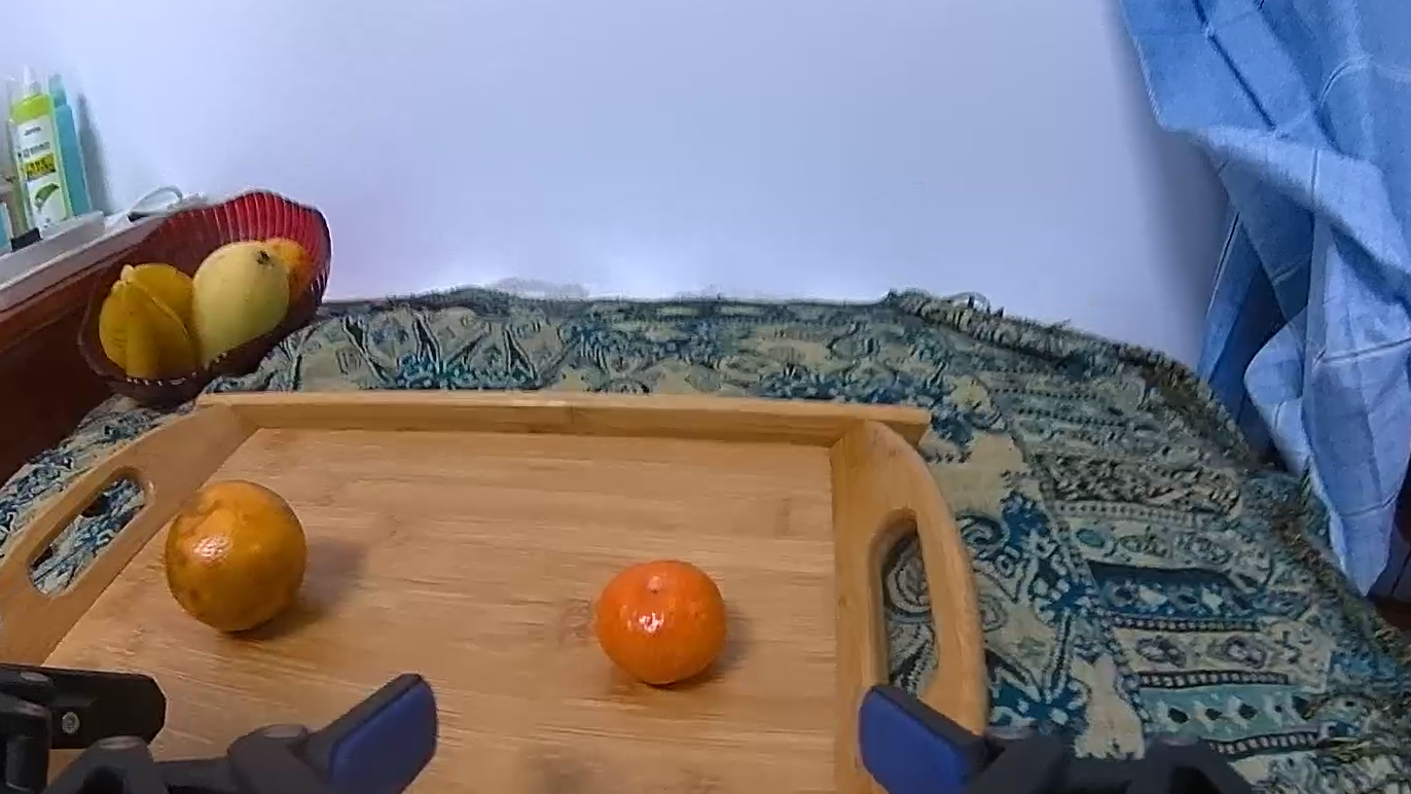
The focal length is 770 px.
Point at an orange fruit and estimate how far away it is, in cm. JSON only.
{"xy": [661, 619], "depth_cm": 21.0}
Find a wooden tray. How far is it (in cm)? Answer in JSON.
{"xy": [467, 527], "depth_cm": 29.2}
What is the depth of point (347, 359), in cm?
44.2
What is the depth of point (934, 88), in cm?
52.4
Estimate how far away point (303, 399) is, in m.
0.365
